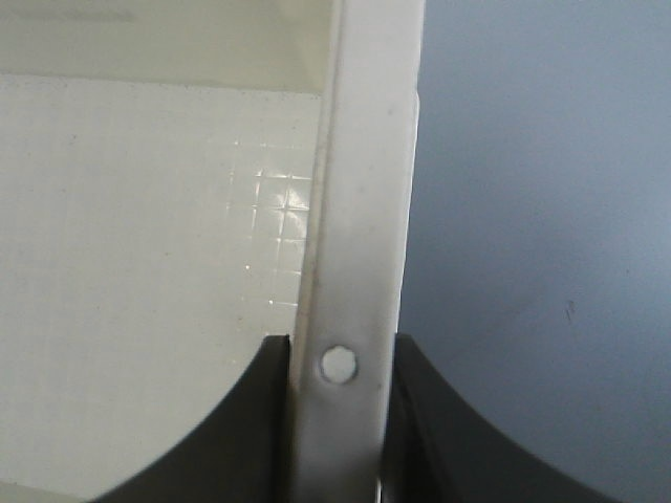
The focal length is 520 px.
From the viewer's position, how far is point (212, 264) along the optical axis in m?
0.318

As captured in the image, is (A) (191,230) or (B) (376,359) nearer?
(B) (376,359)

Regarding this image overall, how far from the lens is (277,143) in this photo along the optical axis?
0.322 meters

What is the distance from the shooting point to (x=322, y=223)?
92mm

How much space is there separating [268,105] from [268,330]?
0.457 feet

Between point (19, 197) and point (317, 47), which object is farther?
point (19, 197)

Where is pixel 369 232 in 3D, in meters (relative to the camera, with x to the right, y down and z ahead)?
(0.006, 0.000, 0.091)

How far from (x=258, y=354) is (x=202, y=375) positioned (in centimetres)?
22.2

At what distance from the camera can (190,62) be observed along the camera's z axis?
0.957 ft

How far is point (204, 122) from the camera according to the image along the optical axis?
32.4cm

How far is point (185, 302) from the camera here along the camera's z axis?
1.028 ft

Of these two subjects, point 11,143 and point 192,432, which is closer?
point 192,432

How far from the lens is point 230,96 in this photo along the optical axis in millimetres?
323

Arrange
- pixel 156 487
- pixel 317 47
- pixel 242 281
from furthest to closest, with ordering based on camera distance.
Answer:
pixel 242 281 → pixel 317 47 → pixel 156 487

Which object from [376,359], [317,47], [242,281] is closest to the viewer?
[376,359]

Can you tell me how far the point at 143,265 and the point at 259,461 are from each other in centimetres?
26.6

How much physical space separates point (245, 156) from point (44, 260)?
0.145 m

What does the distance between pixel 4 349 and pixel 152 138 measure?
15.7 centimetres

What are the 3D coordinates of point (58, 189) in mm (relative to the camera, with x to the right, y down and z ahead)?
(-180, -29, 335)

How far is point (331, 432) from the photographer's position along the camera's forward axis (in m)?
0.087

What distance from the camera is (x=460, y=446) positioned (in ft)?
0.244

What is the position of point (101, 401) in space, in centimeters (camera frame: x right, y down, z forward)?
(-14.2, 10.1, 31.3)

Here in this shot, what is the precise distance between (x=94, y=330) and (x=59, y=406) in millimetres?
56
